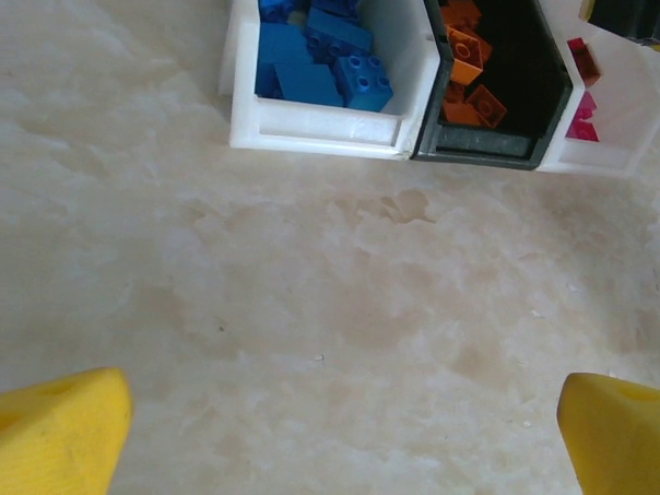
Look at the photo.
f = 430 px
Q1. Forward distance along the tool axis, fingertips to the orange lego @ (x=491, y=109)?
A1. 29.2 cm

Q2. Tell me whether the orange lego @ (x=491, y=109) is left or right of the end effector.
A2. right

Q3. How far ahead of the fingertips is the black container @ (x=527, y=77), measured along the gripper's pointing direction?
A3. 29.2 cm

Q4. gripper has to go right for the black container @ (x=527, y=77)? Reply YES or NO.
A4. YES

